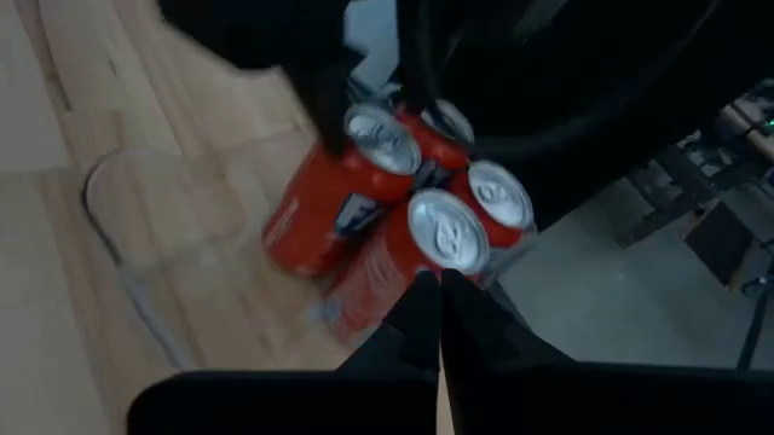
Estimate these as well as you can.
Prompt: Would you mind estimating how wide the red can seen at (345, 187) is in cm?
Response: Approximately 5.6 centimetres

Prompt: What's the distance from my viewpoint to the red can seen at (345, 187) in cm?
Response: Approximately 23.5 centimetres

